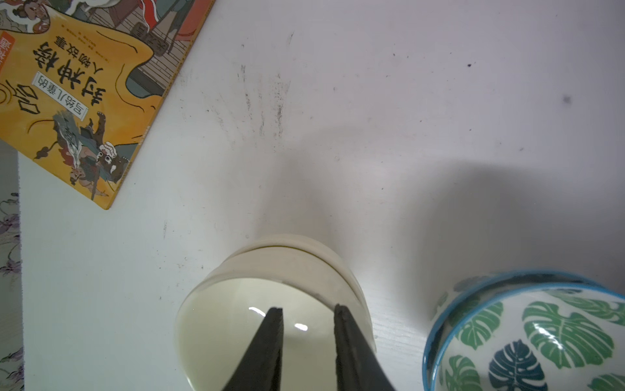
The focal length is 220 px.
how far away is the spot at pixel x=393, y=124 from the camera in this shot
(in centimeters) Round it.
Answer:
Approximately 18 cm.
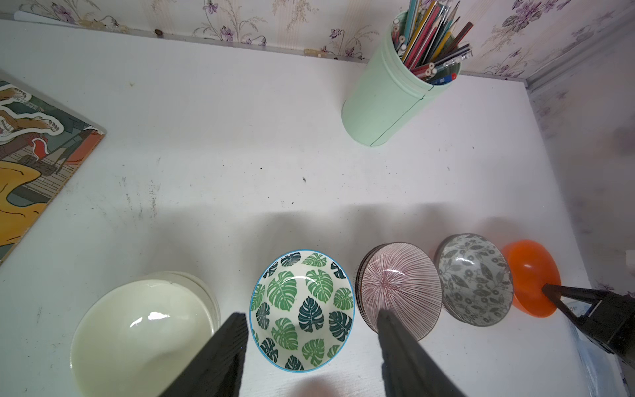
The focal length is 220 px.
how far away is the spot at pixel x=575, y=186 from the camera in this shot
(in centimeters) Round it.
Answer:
Approximately 55 cm.
